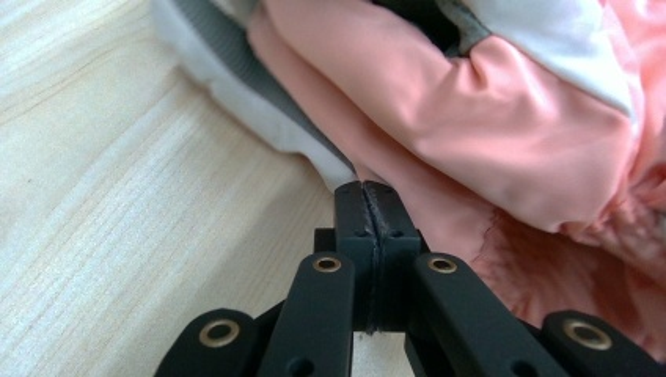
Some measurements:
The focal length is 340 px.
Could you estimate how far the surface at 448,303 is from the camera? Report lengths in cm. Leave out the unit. 6.0
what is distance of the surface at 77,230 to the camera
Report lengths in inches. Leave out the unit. 4.3
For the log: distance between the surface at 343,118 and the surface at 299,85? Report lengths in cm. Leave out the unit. 1.8
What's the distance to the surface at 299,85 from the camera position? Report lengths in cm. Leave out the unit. 10.9
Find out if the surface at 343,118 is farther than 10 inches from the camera No
